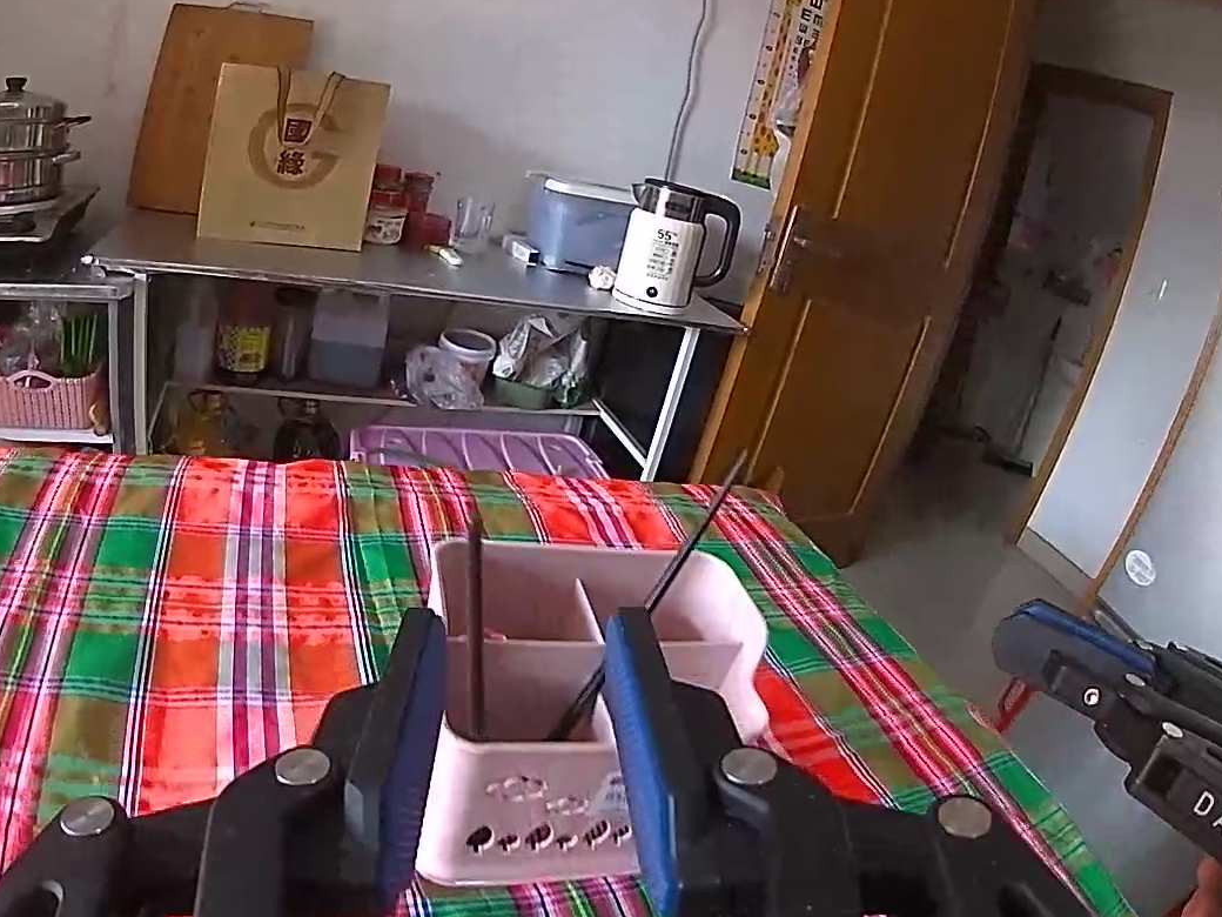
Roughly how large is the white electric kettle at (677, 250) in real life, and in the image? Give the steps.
Physical size ≈ 23.5 cm
Opposite edges: (666, 312), (690, 188)
Size in pixels = √((690 - 666)² + (312 - 188)²) = 126 px
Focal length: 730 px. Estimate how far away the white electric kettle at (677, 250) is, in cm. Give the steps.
Depth = focal length × physical size / size in pixels = 730 × 23.5 / 126 = 136.2 cm
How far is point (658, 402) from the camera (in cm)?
147.7
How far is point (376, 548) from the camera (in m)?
0.525
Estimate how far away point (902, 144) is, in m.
1.350
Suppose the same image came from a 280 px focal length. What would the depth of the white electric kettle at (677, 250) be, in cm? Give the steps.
Depth = focal length × physical size / size in pixels = 280 × 23.5 / 126 = 52.2 cm
